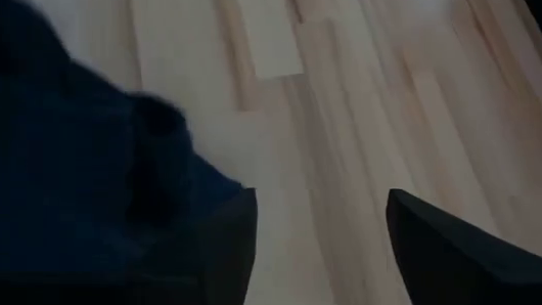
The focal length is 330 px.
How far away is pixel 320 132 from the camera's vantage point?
0.892ft

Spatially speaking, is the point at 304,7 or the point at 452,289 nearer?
the point at 452,289

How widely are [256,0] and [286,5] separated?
1.12 inches

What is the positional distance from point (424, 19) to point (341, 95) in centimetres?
12.5

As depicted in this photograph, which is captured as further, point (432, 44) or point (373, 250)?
point (432, 44)

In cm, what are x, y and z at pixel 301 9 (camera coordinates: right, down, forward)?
(2.8, -13.3, 30.6)

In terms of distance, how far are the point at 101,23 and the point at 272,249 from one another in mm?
235

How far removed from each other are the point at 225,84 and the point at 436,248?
0.23m

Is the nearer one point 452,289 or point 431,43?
point 452,289

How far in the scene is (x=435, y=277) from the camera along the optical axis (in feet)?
0.25

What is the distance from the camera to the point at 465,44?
1.013 ft

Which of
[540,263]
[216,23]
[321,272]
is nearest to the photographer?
[540,263]

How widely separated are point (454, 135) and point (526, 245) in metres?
0.10

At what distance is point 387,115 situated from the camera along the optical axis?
281 mm

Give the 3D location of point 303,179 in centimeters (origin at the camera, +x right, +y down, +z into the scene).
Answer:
(2.5, 2.1, 26.0)

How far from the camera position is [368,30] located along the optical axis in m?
0.30

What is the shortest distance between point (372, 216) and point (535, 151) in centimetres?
16.6

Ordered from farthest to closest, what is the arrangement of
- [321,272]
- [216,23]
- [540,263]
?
1. [216,23]
2. [321,272]
3. [540,263]

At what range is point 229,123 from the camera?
10.60 inches

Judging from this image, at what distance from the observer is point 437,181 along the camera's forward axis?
26.7 cm

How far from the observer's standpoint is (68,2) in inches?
11.48

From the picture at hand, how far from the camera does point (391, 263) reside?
24.7cm

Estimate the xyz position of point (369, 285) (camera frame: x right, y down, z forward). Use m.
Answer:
(0.072, 0.097, 0.241)
